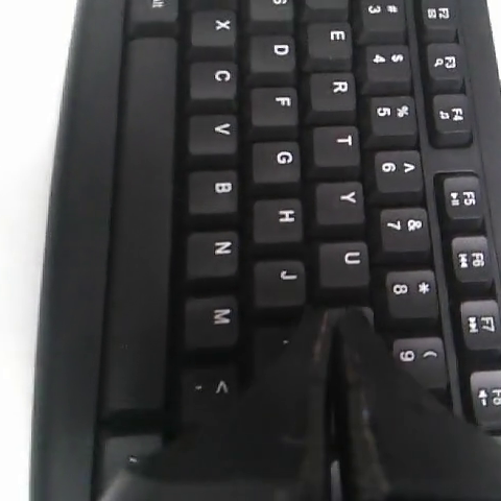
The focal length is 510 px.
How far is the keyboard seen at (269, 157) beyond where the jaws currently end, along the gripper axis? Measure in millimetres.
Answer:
57 mm
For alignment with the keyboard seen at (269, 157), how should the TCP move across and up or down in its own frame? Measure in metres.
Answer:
left 0.019 m; up 0.039 m
